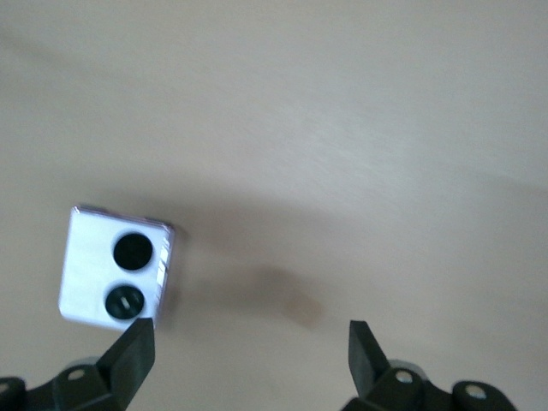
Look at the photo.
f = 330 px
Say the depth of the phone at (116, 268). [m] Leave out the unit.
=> 0.239
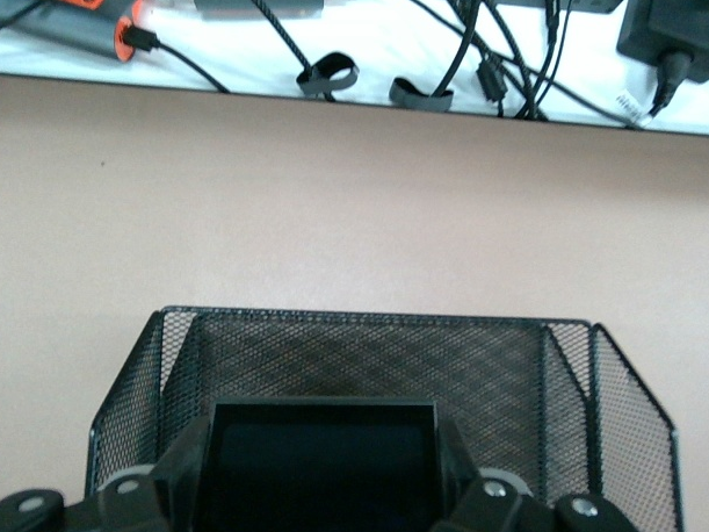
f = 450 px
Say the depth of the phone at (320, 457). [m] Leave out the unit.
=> 0.134
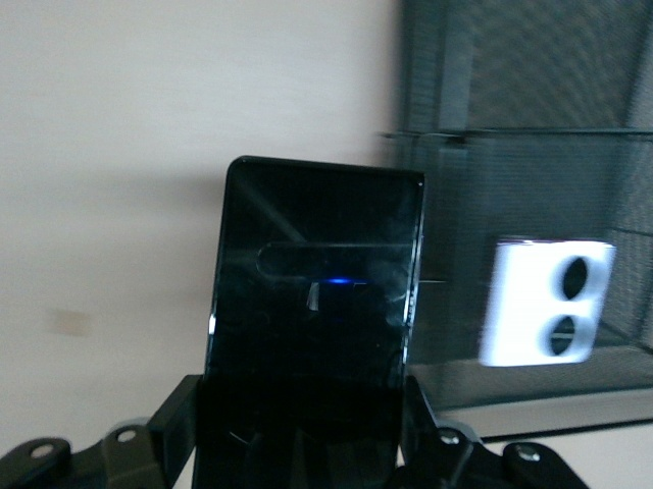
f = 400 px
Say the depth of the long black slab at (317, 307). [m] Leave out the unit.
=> 0.142
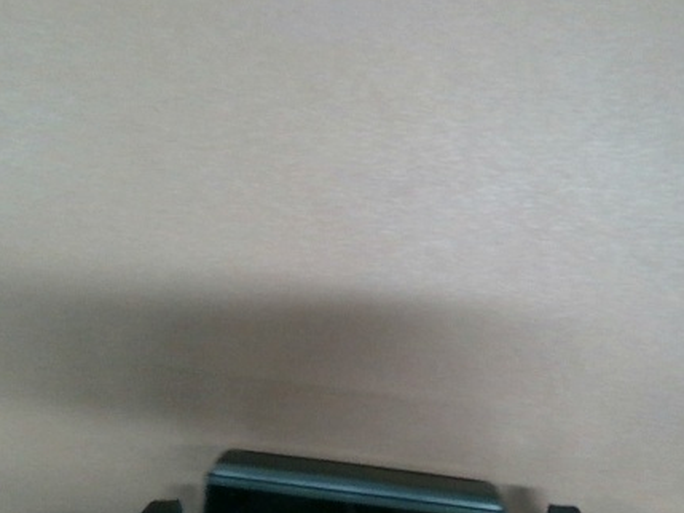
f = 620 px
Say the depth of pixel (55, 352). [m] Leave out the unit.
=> 0.169
